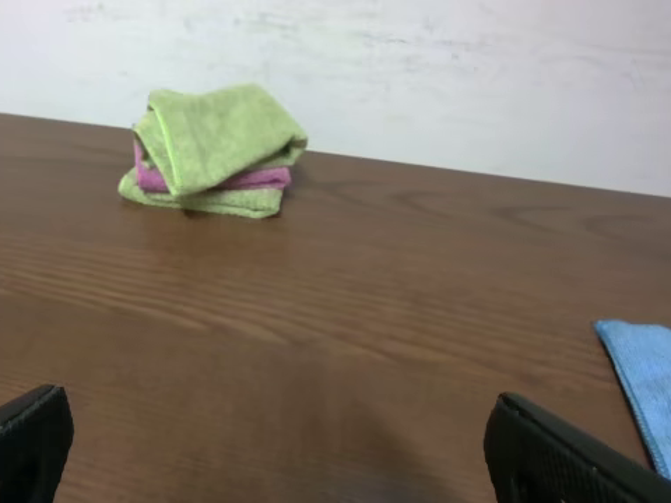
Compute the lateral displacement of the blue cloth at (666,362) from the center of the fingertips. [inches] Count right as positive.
+11.2
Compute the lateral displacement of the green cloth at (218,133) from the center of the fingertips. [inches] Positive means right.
-2.3
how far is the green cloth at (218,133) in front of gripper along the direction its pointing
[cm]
38.8
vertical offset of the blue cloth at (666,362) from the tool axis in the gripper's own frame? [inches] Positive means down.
+5.7
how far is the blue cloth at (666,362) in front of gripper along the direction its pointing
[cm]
19.0
